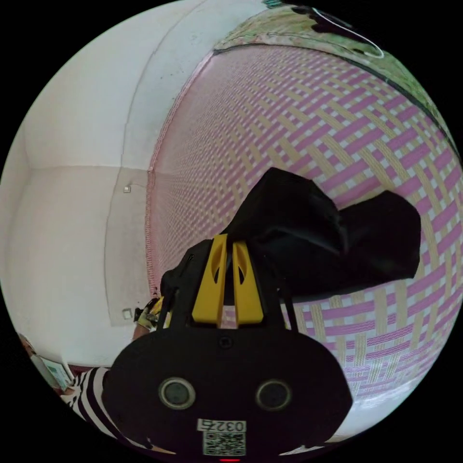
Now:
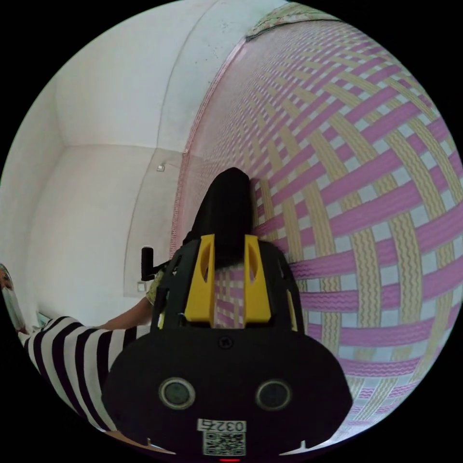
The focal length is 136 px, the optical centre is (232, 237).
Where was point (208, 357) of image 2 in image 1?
on the gripper
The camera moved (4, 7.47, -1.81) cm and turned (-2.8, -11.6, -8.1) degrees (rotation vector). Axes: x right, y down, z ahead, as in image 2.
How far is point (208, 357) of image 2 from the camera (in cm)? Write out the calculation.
In image 1: it moves with the camera, so can't triangulate
Estimated depth ≈ 3.9 cm
